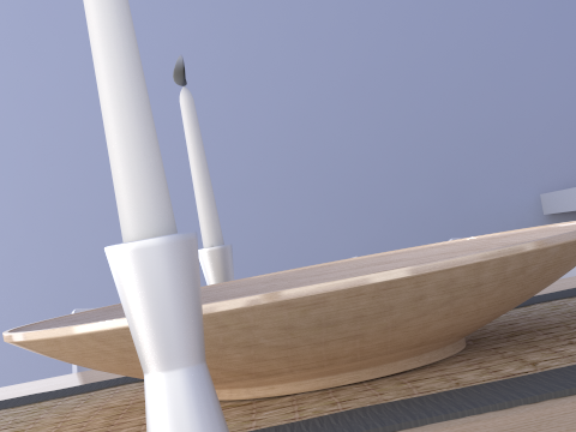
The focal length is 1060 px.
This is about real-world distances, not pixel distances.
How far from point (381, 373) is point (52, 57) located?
2493 mm

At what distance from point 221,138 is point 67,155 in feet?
1.42

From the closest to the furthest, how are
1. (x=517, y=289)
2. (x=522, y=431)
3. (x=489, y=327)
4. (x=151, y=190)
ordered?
(x=151, y=190) → (x=522, y=431) → (x=517, y=289) → (x=489, y=327)

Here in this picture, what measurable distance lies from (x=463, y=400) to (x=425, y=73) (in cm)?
258

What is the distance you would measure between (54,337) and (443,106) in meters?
2.52

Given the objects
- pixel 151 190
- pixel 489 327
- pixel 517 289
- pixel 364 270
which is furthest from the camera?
pixel 364 270

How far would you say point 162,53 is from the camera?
309 cm

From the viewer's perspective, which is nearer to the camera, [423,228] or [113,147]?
[113,147]

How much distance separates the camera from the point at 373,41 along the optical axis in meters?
3.11

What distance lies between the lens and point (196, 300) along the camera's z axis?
1.56 feet

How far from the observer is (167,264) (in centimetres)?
46

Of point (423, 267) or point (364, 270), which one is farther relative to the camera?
point (364, 270)

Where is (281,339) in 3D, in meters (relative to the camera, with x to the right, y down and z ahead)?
(0.00, 0.08, 0.67)

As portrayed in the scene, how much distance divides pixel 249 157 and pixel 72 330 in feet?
7.93

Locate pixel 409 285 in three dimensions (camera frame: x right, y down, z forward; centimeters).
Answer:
(7, 4, 64)

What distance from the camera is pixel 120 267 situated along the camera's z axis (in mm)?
468

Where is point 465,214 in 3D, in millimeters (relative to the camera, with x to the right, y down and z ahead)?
(520, -6, 3100)

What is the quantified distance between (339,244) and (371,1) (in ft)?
2.34

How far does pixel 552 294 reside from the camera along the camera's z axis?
3.76 feet

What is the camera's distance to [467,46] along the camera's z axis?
3.12m

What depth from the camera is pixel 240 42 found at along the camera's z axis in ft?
10.2

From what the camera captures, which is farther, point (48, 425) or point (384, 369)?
point (48, 425)

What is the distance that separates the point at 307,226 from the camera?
3083mm
